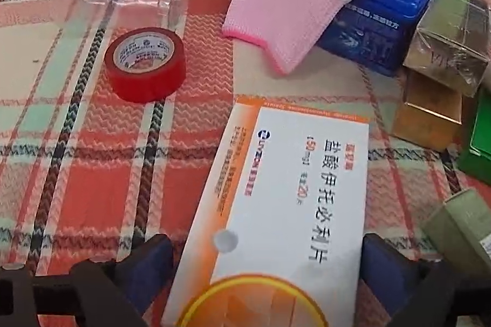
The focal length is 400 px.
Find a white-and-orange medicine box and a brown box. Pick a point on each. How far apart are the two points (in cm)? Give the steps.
White-and-orange medicine box: at (269, 266), depth ≈ 13.5 cm
Brown box: at (428, 120), depth ≈ 19.0 cm
Gap in the image plane ≈ 9.7 cm
Depth gap = 19.0 − 13.5 = 5.5 cm
Distance = √(gap in the image plane² + depth gap²) = √(9.7² + 5.5²) = 11.2 cm
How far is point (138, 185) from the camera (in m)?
0.180
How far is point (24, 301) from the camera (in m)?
0.071
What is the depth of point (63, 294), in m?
0.084
